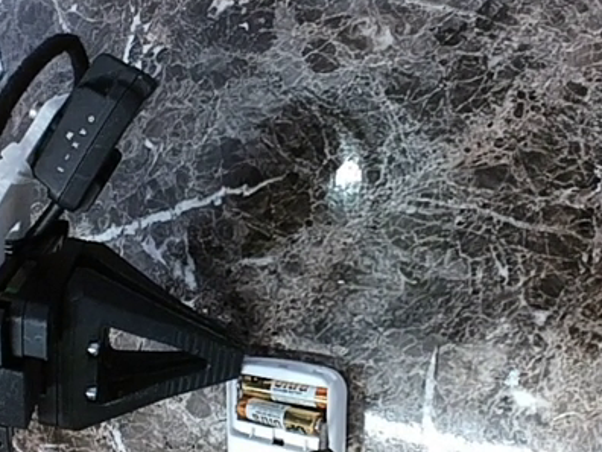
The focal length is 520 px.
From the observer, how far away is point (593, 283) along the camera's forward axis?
0.16 meters

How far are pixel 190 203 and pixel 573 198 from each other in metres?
0.17

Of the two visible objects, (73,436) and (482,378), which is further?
(73,436)

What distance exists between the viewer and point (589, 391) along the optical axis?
0.510ft

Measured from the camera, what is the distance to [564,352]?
0.528 feet

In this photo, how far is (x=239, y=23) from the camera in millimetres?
238

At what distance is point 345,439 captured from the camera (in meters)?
0.20

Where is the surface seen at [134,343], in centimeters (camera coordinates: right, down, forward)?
(-9.1, 6.3, 26.9)

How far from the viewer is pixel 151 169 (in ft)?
0.88

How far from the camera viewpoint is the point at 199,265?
247mm

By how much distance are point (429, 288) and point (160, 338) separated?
4.10 inches

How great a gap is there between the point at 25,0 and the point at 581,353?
1.462ft

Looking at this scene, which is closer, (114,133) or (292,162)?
(114,133)

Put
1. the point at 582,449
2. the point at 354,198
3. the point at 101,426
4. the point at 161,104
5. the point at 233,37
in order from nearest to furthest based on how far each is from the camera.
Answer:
the point at 582,449
the point at 354,198
the point at 233,37
the point at 161,104
the point at 101,426

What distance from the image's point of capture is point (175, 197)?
256 millimetres

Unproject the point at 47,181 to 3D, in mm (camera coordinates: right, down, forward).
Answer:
(-88, -15, 165)

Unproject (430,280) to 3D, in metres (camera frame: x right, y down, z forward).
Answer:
(0.048, 0.020, 0.188)

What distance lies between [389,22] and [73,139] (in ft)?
0.42

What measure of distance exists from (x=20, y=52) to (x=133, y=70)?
266 mm

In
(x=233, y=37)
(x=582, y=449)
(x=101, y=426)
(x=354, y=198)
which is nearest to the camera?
(x=582, y=449)

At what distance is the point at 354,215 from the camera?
0.20 m

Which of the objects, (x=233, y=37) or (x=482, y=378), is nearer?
(x=482, y=378)

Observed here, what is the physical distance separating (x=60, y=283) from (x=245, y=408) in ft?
0.31
